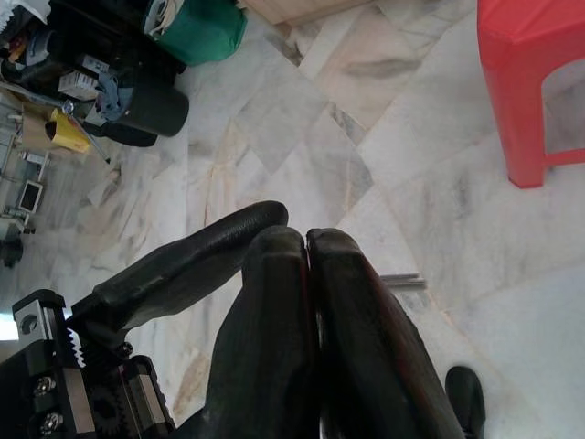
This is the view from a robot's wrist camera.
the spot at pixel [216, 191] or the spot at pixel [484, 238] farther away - the spot at pixel [216, 191]
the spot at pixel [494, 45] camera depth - 419 mm
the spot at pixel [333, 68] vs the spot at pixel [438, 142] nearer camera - the spot at pixel [438, 142]
